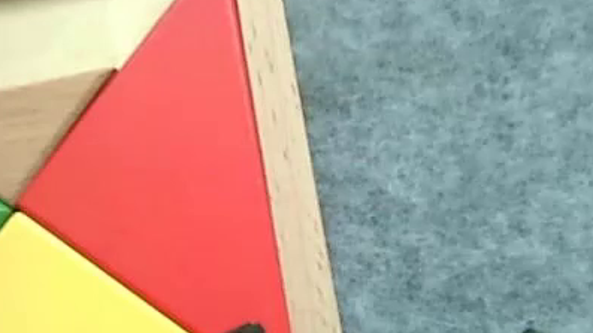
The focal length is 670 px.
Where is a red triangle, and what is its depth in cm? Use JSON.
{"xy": [151, 185], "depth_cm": 13.4}
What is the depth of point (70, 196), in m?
0.134
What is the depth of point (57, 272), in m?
0.131
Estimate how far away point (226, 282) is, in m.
0.132
